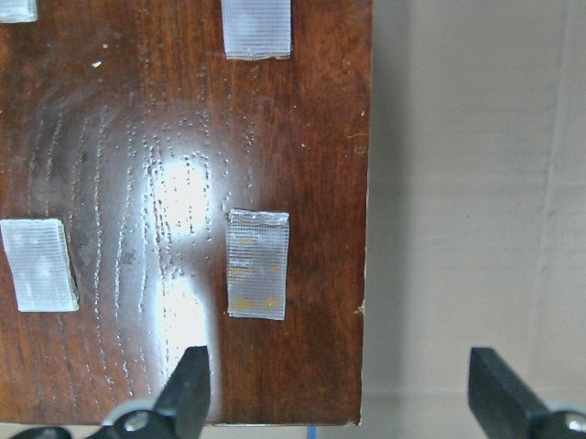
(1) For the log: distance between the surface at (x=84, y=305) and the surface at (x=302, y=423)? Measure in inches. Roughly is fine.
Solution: 5 inches.
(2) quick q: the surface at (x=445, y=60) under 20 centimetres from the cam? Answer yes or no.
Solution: No.
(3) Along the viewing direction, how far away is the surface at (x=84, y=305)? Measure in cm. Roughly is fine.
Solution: 22 centimetres.
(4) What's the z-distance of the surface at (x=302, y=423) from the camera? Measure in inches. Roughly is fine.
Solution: 9 inches.
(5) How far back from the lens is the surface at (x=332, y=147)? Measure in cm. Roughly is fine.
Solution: 20 centimetres.
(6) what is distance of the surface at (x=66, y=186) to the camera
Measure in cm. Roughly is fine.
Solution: 20 centimetres.
